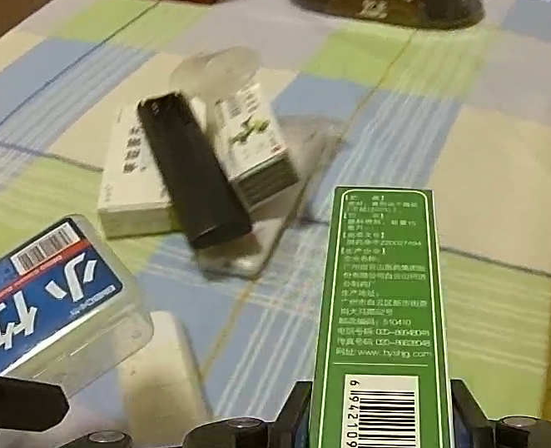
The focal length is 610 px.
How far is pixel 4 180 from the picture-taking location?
0.45m

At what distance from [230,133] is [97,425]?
20.7 cm

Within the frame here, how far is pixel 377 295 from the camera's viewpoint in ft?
0.44

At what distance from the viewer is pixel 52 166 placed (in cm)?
45.7

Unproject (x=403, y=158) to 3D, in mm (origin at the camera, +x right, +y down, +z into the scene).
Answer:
(91, -47, 441)

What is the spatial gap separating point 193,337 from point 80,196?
0.16m

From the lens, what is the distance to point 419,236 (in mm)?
147

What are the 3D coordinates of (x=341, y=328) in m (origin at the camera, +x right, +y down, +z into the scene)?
(0.014, 0.022, 0.128)

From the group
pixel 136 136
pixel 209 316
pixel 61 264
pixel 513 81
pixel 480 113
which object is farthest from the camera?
pixel 513 81

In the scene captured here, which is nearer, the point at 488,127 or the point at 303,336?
the point at 303,336

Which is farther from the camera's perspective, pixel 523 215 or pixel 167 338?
pixel 523 215

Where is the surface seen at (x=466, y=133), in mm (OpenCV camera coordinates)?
(146, -71, 462)

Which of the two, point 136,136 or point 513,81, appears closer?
point 136,136

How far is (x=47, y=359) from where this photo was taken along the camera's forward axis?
190mm

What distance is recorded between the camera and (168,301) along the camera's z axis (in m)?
0.35

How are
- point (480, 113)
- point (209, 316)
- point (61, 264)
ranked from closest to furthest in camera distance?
point (61, 264), point (209, 316), point (480, 113)

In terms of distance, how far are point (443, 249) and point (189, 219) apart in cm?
15.5

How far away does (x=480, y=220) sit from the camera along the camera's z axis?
0.39 meters

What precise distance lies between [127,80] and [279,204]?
233 mm

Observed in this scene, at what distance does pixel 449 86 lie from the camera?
1.689 ft

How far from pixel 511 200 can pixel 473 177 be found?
0.03 m

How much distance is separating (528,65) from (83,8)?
1.605ft

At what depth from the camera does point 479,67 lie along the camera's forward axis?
1.770 ft
